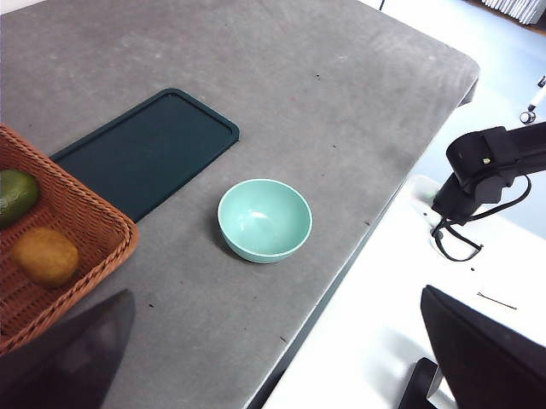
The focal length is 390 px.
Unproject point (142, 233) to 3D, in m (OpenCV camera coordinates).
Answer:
(-0.177, 0.036, 0.503)

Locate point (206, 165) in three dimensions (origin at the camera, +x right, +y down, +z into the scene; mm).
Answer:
(-112, -60, 589)

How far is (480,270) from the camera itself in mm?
551

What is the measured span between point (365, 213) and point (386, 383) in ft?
0.79

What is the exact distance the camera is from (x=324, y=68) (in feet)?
2.62

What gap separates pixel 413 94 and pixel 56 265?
0.70 metres

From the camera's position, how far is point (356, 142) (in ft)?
2.23

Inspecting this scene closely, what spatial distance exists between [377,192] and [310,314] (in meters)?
0.24

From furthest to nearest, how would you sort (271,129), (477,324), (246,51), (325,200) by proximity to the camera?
(246,51) → (271,129) → (325,200) → (477,324)

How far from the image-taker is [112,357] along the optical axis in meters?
0.11

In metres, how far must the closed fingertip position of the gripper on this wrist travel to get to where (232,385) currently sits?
0.34

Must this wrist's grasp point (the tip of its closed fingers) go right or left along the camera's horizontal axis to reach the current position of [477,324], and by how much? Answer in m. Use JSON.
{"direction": "right", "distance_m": 0.047}

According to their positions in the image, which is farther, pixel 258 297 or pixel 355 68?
pixel 355 68

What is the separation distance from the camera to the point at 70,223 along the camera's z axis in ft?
1.57

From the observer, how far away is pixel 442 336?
108 millimetres

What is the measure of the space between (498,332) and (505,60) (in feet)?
9.80

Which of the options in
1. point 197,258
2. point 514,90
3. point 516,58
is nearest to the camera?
point 197,258

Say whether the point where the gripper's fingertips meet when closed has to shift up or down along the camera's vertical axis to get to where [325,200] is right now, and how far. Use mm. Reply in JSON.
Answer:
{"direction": "up", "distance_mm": 36}

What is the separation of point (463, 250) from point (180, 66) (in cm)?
57.8

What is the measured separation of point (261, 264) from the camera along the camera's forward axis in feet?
1.66

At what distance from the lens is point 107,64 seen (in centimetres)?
69.1

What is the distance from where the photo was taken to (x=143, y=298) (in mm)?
452

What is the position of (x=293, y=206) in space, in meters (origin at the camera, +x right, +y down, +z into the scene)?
(0.018, 0.002, 0.527)

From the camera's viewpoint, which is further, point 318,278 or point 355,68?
point 355,68

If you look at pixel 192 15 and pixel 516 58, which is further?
pixel 516 58

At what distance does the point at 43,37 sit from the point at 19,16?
0.09 m

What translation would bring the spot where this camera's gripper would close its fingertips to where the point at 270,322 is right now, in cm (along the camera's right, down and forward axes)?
(-1.2, 11.0, 33.7)
